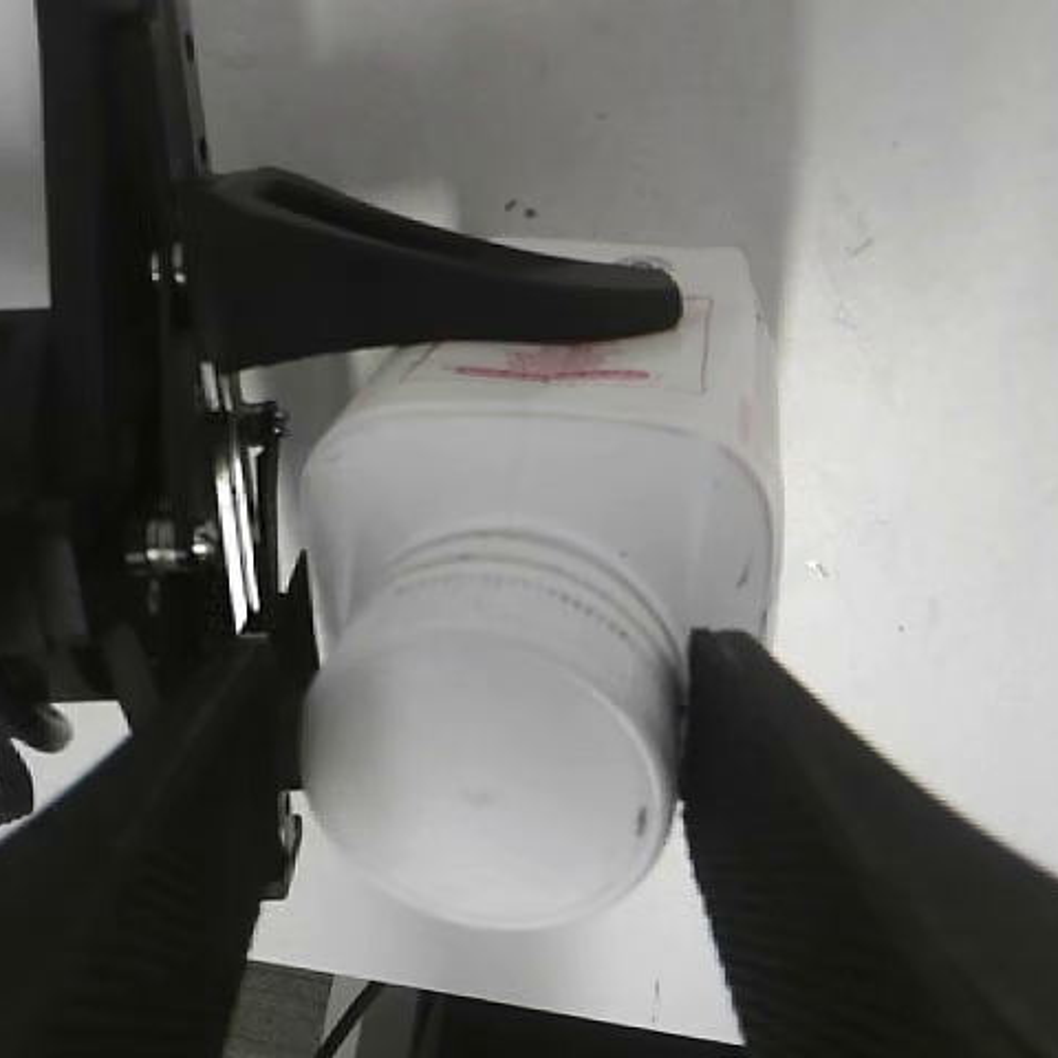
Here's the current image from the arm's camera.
Would you mind estimating how wide the cap at pixel 499,761 is? Roughly is fine. Spell it out. Not visible? Then just say 'None'.
Four centimetres

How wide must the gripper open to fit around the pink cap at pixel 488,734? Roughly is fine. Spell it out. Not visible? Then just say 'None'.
None

